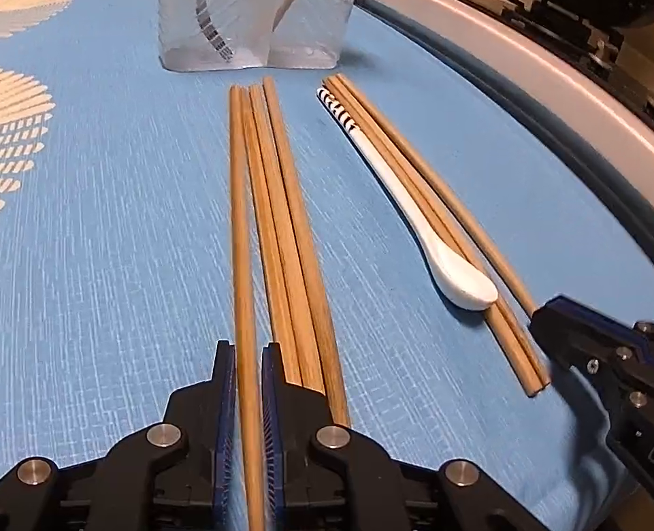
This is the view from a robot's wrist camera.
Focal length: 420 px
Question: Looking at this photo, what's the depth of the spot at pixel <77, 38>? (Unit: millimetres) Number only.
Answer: 268

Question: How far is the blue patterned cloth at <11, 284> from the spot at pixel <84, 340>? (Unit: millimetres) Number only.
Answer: 40

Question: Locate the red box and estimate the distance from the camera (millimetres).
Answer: red box not visible

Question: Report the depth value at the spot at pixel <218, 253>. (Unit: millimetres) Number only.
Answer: 154

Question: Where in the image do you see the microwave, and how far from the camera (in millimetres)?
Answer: can't see any microwave

